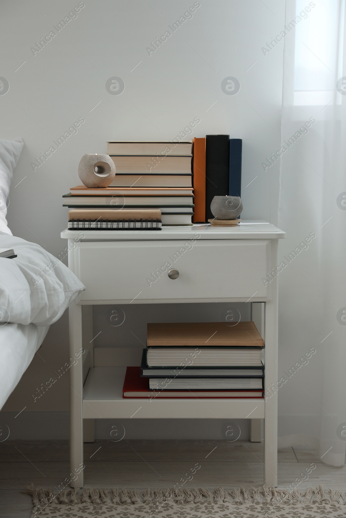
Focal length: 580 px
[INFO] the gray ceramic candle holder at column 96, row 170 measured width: 76 mm
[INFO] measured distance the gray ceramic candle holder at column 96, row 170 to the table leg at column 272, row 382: 560 mm
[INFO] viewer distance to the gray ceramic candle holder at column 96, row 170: 1187 mm
